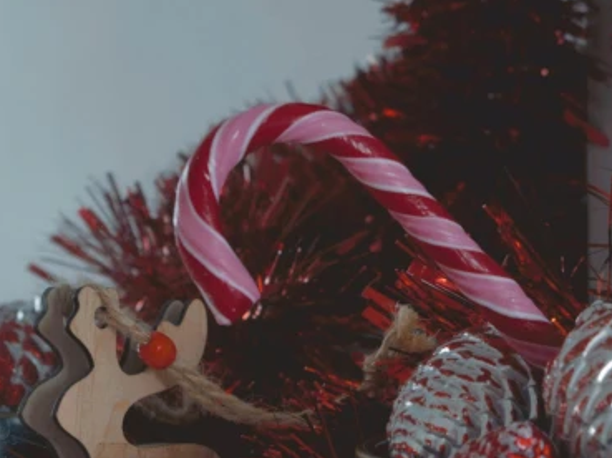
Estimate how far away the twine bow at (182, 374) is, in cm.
44.7
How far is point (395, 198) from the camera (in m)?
0.437
